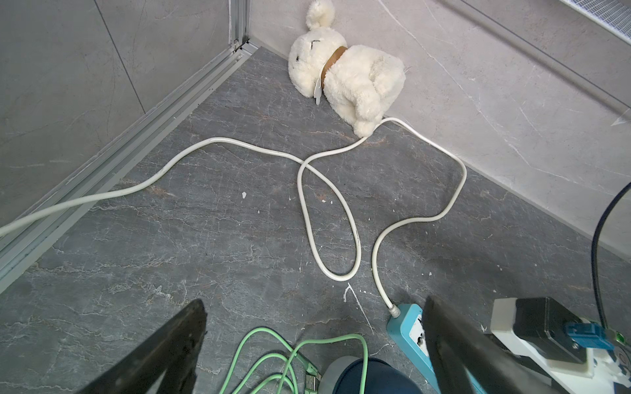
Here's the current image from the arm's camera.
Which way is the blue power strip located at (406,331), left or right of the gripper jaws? Right.
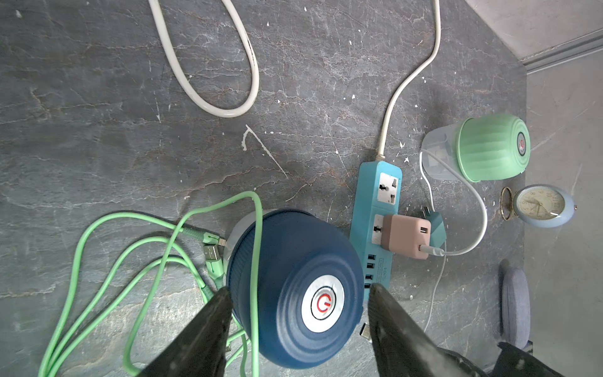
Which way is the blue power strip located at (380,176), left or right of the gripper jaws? Right.
